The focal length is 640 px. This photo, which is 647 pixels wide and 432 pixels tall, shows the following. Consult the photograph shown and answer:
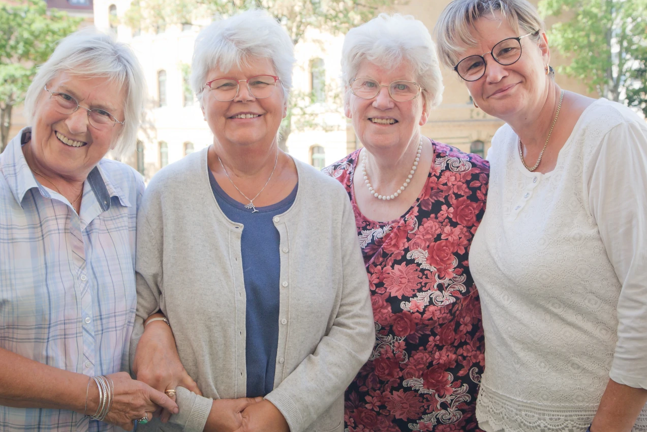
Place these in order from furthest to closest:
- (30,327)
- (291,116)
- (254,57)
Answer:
(291,116) → (254,57) → (30,327)

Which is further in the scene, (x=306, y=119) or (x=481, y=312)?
(x=306, y=119)

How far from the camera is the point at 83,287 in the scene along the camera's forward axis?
2.01 meters

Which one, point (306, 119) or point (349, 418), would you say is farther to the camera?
point (306, 119)

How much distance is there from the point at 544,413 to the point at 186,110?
2695 centimetres

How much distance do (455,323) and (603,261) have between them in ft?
2.11

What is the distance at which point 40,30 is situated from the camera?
26223mm

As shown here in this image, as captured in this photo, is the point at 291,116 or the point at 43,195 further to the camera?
the point at 291,116

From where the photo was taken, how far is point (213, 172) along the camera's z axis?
239 cm

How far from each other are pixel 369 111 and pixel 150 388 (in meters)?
1.38

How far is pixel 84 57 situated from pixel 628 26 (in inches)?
969

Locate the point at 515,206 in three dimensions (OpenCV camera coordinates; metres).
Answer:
(0.69, -0.03, 2.32)

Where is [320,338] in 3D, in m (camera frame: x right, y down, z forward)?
(-0.01, 0.45, 2.31)

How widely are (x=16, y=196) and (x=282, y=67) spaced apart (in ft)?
3.35

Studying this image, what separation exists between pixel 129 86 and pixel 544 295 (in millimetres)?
1598

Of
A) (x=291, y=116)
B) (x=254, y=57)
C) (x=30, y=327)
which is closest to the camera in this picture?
(x=30, y=327)

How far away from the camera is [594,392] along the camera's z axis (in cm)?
214

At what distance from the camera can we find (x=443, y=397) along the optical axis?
2510 mm

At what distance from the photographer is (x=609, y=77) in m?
23.6

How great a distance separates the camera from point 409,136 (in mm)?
2671

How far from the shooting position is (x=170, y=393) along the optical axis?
2073 millimetres

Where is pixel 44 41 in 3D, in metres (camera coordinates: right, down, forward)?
(-11.94, -7.44, 26.80)

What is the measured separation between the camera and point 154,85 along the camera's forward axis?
28.8 metres
